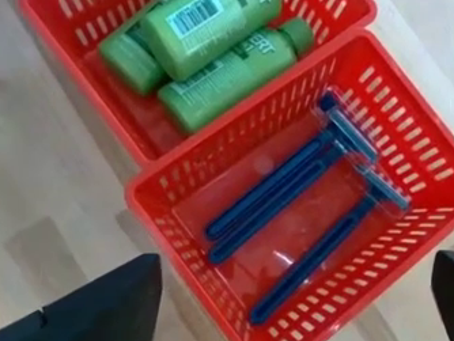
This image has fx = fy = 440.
**Starting your eye at the blue razor @ column 381, row 192 in the image and moving it to the bright green little bottle @ column 124, row 49, does your gaze move left or right?
[A] left
[B] right**
A

**Seen from the camera, is the motion right or left when the hand shifts sideways from where the blue razor @ column 381, row 192 is to where the bright green little bottle @ column 124, row 49 is?
[A] left
[B] right**
A

**If a waterline drawn on the image rose steadily from its bottom edge, which of the bright green little bottle @ column 124, row 49 or the blue razor @ column 381, row 192 would it reach last?
[A] the blue razor
[B] the bright green little bottle**
B

**If someone viewed this photo upside down, would the blue razor @ column 381, row 192 look lower than the bright green little bottle @ column 124, row 49 to them?
[A] yes
[B] no**
B

